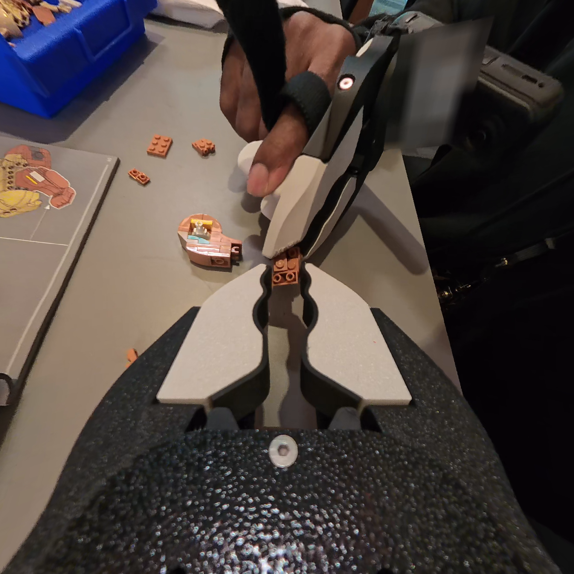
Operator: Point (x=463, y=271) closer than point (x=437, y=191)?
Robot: yes
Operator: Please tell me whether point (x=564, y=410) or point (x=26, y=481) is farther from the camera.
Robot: point (x=564, y=410)
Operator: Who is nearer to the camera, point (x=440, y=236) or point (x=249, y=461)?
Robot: point (x=249, y=461)
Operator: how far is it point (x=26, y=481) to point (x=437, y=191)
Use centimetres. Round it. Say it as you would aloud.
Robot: thirty-eight centimetres
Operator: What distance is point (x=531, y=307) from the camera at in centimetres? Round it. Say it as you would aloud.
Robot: sixteen centimetres
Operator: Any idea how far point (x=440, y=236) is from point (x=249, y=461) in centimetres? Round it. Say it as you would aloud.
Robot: twenty-seven centimetres
